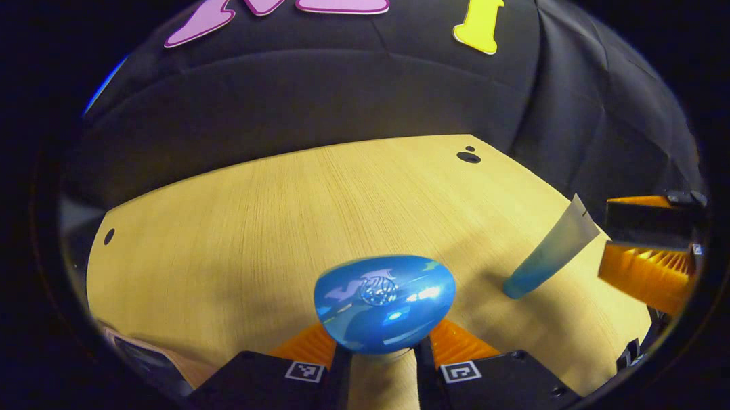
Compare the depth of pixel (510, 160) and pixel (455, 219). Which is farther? Pixel (510, 160)
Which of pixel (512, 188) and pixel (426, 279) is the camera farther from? Pixel (512, 188)
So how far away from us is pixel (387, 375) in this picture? Approx. 12.2 centimetres
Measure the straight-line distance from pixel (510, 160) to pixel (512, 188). Approx. 15.9 centimetres
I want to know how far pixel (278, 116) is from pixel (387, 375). Approx. 44.2 centimetres
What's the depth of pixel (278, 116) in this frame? Approx. 35.0 centimetres
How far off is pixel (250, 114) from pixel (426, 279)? Approx. 39.9 centimetres
